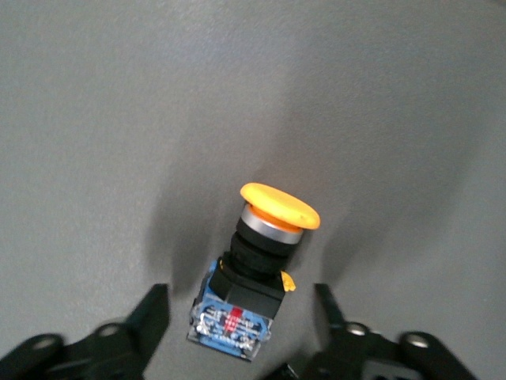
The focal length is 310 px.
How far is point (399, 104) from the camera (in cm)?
15.7
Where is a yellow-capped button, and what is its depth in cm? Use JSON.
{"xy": [278, 207], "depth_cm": 12.7}
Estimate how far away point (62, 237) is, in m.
0.155
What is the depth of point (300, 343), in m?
0.172
